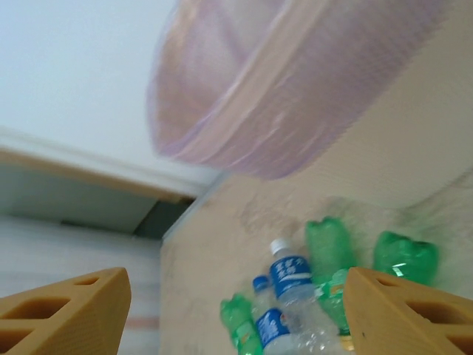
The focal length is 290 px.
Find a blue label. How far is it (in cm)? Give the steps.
Pixel: (290, 271)
Edge pixels: (283, 258), (295, 285)
Apparent size = sqrt((295 - 283)^2 + (285 - 258)^2) = 30 px
True size: about 4.1 cm
Depth = focal length * true size / apparent size = 290 * 4.1 / 30 = 39.6 cm
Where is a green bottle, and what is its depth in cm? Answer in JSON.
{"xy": [404, 258], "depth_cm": 29.8}
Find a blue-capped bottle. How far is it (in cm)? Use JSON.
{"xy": [270, 319], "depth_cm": 43.0}
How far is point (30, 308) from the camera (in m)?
0.071
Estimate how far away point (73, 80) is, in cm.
60.1
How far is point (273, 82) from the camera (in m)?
0.162
